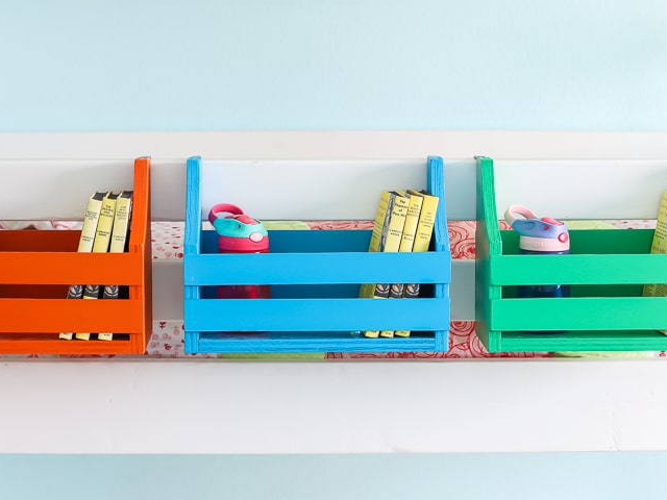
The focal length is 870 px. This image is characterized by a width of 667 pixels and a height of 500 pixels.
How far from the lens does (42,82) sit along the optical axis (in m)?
2.15

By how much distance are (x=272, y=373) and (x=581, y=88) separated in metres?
1.30

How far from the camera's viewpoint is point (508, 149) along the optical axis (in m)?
2.20

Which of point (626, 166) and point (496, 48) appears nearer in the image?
point (626, 166)

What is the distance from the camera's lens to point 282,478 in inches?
86.9

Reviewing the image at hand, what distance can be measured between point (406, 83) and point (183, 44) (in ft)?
1.85

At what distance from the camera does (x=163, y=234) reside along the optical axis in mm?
1505

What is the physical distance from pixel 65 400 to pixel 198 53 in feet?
3.66

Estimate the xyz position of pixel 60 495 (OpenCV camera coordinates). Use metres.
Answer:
(-0.69, 0.62, 2.19)

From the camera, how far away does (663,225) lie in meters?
1.26

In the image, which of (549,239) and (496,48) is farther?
(496,48)

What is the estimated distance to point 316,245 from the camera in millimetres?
1335

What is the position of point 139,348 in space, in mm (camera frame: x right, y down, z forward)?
(-264, 134, 1183)

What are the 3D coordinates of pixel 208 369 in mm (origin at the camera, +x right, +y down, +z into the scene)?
(-186, 178, 1300)

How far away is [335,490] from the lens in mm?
2215

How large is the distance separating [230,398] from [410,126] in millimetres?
1102

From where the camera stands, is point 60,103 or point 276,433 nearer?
point 276,433

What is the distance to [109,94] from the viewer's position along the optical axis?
216cm

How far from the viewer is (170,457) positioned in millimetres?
2188

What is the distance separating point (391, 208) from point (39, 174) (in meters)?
0.50

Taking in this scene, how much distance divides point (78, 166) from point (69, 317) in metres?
0.22
